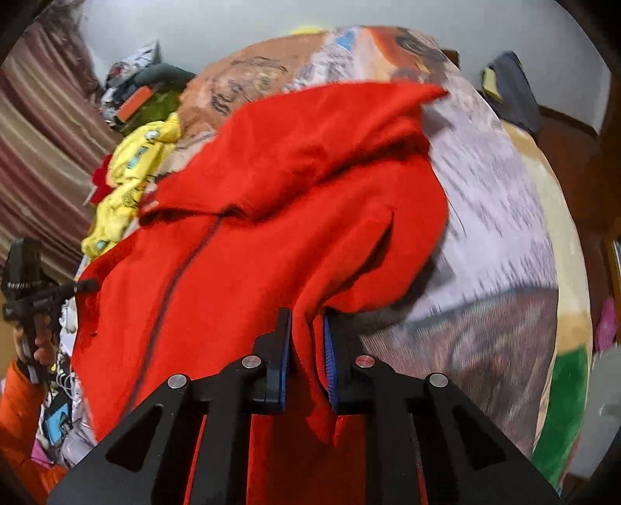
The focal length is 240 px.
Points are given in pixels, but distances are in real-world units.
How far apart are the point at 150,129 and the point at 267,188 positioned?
641mm

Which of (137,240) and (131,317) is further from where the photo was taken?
(137,240)

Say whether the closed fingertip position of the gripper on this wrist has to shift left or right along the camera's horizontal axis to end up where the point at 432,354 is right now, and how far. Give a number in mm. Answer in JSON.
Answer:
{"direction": "right", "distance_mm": 72}

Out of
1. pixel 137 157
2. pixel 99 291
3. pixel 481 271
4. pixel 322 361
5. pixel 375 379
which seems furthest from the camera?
pixel 137 157

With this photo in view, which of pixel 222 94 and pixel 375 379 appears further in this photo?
pixel 222 94

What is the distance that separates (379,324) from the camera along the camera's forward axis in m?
0.130

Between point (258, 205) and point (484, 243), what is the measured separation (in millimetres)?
179

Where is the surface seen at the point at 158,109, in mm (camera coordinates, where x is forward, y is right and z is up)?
(1149, -963, 978)

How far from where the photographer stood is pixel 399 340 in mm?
122

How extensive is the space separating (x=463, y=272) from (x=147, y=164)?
0.651 metres

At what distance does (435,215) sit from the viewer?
0.144m

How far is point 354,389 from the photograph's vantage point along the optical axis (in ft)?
0.219

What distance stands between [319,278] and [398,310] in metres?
0.054

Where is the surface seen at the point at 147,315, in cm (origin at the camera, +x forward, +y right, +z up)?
(16.4, -13.0, -4.9)

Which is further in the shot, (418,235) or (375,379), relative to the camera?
(418,235)

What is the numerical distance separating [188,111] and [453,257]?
2.274 feet

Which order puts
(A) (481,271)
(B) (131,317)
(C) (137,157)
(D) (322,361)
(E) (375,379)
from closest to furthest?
(E) (375,379), (D) (322,361), (A) (481,271), (B) (131,317), (C) (137,157)

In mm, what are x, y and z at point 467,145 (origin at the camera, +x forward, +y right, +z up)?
(184, 170, 115)

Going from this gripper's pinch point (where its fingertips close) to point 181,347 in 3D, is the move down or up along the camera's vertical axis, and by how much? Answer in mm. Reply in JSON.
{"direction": "down", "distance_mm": 22}

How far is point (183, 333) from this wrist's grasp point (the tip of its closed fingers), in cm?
8.2

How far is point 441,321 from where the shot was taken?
122 millimetres

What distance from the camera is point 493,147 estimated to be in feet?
0.575

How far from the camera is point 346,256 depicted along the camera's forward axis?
0.424 ft

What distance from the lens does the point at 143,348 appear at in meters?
0.144

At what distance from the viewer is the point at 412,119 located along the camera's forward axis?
0.173 m

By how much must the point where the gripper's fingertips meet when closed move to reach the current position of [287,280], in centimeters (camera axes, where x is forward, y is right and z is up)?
(0.3, -1.0, 2.3)

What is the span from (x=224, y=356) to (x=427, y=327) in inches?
4.52
